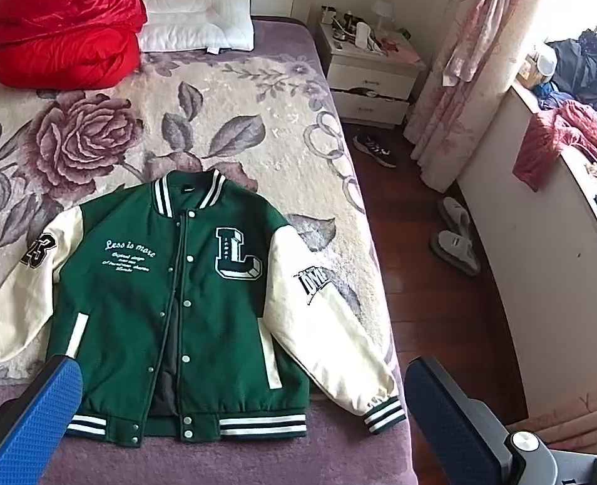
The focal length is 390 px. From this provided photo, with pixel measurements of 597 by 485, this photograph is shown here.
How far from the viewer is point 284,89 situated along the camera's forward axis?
133.5 centimetres

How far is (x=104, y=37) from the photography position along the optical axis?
1.11 meters

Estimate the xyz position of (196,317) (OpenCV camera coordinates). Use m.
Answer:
(-0.231, 0.173, 0.859)

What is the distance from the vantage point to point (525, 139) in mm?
1292

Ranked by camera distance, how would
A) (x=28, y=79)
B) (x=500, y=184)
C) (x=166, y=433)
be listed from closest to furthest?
(x=166, y=433)
(x=28, y=79)
(x=500, y=184)

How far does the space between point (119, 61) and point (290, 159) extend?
726 millimetres

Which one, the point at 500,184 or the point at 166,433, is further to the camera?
the point at 500,184

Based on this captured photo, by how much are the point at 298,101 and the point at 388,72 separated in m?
0.68

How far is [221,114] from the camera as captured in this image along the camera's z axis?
3.947ft

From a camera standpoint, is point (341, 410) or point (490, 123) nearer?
point (341, 410)

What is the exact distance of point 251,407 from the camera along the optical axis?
0.76 m

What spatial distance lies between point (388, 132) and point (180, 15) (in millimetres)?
1235

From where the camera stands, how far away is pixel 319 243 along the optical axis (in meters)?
1.04

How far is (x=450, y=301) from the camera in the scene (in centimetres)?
154.9

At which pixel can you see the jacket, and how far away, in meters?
[171,311], 0.853 meters

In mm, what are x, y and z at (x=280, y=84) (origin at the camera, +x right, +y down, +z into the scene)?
(-57, -581, 1349)

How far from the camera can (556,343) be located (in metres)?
1.17

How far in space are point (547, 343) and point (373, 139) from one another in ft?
4.30
